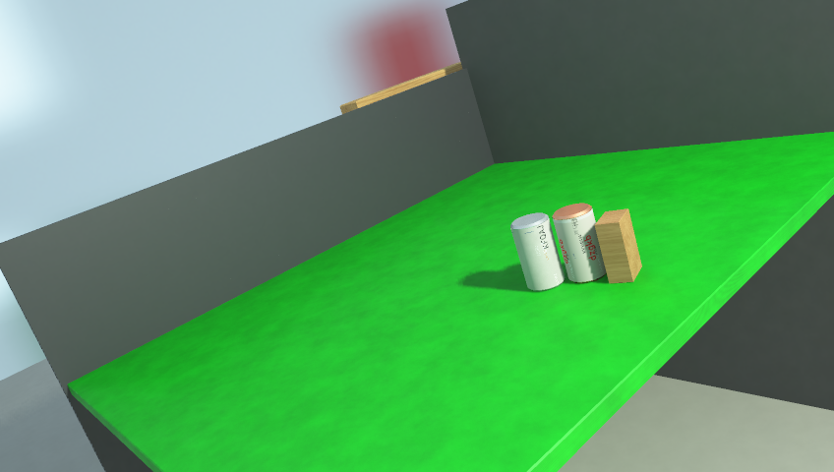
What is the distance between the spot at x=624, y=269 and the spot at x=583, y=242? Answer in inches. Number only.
3.0

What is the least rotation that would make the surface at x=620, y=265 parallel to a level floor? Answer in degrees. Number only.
90

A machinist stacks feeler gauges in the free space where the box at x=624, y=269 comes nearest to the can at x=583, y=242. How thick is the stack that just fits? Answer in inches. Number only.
0.5

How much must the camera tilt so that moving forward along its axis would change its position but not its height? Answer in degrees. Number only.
15

